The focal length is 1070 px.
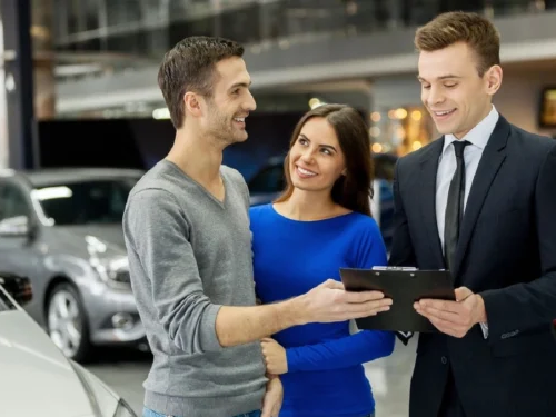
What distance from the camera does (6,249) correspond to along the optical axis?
857 cm

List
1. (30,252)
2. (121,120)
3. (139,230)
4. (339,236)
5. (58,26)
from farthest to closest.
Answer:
(58,26), (121,120), (30,252), (339,236), (139,230)

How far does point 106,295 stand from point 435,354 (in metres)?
5.36

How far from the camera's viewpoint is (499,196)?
2.39 meters

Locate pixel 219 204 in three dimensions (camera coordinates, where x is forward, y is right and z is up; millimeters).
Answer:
(2352, -129, 10)

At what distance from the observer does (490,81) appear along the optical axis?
2.47m

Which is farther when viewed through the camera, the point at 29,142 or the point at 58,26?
the point at 58,26

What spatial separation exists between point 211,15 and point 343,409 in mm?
18201

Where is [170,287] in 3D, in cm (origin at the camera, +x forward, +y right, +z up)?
(218, -22, -16)

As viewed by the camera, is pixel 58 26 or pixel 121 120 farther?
pixel 58 26

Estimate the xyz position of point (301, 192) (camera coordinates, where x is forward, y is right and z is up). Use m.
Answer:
(2.77, 0.06, 0.04)

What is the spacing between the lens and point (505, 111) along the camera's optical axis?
1860 centimetres

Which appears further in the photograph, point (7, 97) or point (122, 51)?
point (122, 51)

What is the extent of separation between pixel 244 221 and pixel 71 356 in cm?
577

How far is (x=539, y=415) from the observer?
8.04ft

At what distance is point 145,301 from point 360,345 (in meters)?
0.59

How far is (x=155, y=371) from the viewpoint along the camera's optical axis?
2.36m

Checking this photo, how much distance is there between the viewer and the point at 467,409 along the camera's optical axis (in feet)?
8.03

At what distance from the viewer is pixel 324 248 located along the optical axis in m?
2.70

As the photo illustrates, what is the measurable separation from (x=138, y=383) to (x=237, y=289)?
494cm

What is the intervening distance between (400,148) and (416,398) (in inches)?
692

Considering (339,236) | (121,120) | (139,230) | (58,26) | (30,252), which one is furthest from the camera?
(58,26)

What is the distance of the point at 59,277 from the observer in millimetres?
8113
